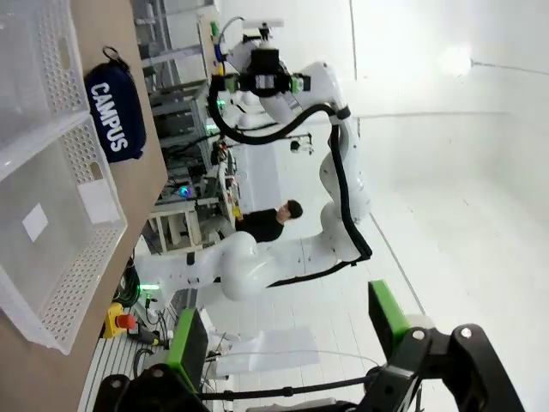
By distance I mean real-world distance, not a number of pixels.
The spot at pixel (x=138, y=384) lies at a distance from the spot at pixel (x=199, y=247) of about two hundred eighty-three centimetres.
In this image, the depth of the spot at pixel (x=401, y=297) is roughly three hundred two centimetres.
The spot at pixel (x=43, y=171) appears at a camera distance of thirty-eight centimetres.
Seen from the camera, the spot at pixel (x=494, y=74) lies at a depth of three hundred fifty-four centimetres.
